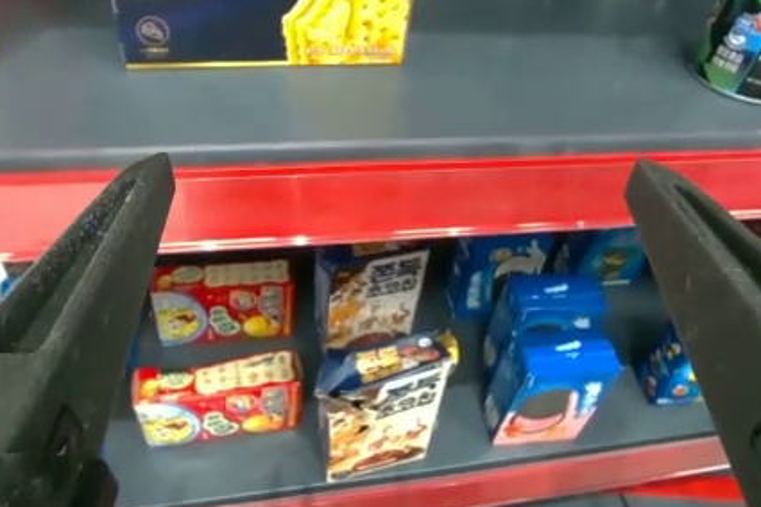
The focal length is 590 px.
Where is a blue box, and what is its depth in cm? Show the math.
Position in the image: (559, 369)
Edges: (489, 389), (606, 389)
Span in pixels = 606 - 489 = 117 px
Physical span ≈ 11.2 cm
Depth = focal length · physical span / span in pixels = 590 · 11.2 / 117 = 56.5 cm
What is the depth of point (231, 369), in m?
0.55
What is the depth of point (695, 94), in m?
0.35
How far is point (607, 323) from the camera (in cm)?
72.6
